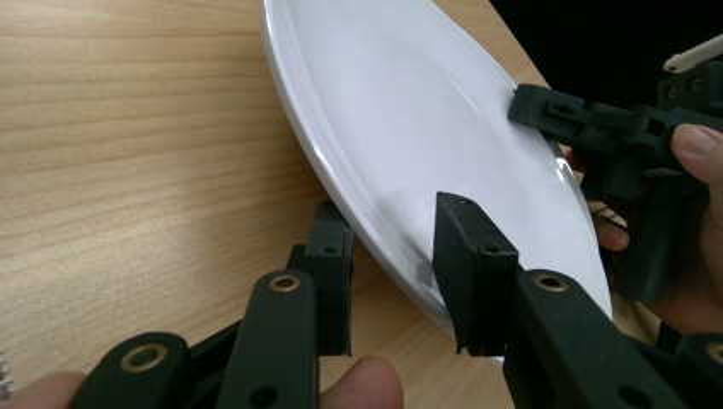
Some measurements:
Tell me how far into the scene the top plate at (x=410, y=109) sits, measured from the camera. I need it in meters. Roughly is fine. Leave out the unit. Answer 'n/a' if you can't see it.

0.18

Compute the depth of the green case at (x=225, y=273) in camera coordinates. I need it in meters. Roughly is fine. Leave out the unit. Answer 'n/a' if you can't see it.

n/a

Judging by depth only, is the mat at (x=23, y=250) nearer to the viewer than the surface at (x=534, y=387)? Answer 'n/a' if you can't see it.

n/a

